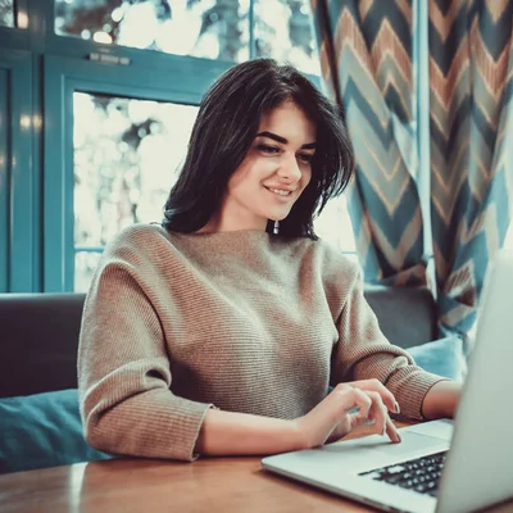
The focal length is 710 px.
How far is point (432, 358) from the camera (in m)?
1.86
